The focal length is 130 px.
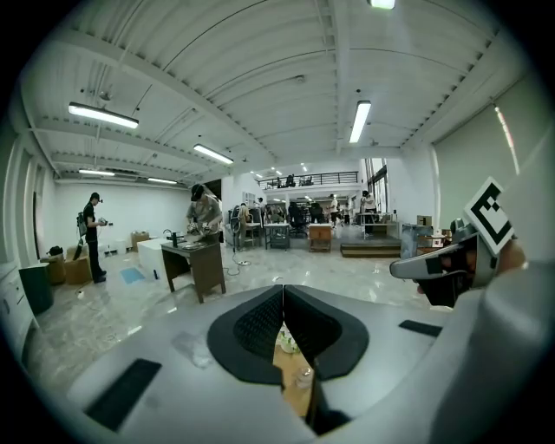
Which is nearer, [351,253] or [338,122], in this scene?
[338,122]

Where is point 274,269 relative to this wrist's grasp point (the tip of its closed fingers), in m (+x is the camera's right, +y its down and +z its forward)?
(-0.127, 0.860, 2.320)

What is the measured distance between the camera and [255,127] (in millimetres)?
2212

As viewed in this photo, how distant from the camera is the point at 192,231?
173.9 cm

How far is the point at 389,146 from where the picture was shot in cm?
259.8

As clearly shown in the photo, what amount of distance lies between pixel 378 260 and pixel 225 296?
3002 mm

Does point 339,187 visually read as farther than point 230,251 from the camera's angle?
Yes

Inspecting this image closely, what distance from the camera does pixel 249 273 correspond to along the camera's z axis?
88.54 inches

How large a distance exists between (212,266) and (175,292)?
2.758ft

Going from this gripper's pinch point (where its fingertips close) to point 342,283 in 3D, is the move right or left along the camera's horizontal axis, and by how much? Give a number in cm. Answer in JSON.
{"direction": "right", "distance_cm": 92.9}

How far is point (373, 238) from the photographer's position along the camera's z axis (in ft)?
11.168

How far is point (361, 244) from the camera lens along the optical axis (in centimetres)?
300.7

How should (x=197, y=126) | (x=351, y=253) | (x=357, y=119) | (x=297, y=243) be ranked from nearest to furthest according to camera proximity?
(x=357, y=119), (x=197, y=126), (x=351, y=253), (x=297, y=243)

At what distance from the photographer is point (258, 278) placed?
2.058 m

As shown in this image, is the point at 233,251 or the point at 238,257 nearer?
the point at 238,257

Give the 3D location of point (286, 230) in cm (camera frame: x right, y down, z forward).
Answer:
(17.1, 24.6, 376.3)

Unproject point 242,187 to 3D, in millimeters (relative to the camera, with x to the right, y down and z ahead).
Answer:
(-1406, -1252, 4638)

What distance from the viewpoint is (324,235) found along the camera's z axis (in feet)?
10.714

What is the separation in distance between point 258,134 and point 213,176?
8.677 feet

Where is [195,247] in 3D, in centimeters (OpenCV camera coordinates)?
(-94.1, 28.7, 129.2)

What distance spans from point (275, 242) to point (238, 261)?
4.430 feet

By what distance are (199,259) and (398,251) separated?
3.907 m

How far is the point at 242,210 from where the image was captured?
3.605m

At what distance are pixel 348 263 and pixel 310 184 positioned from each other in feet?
11.307

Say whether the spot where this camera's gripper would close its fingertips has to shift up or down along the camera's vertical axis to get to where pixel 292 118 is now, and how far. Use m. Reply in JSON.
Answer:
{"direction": "up", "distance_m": 1.921}

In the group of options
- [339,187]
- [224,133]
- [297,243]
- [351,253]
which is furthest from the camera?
[339,187]

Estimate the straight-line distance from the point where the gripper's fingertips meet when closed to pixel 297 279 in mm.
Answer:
2106
